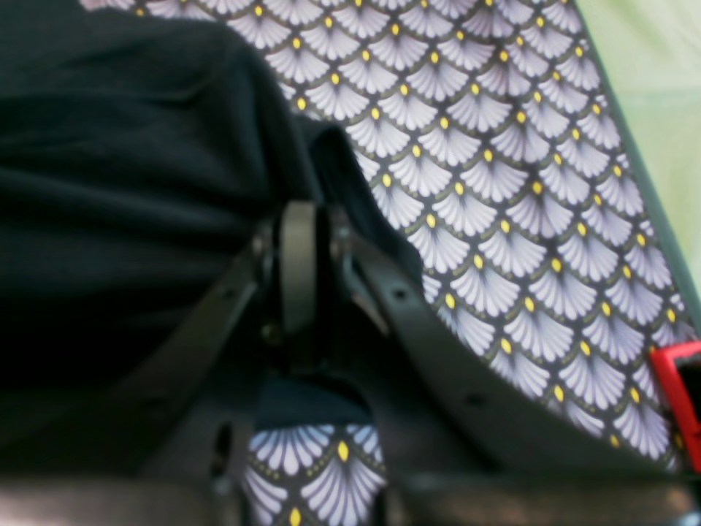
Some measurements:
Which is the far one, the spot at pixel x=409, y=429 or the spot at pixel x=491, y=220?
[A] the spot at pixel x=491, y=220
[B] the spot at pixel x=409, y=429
[A]
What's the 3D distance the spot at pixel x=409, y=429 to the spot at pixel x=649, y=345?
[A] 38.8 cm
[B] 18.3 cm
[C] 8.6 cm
[B]
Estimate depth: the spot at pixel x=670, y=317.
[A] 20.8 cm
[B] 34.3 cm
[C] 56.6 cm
[A]
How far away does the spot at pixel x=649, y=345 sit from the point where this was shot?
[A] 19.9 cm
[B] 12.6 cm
[A]
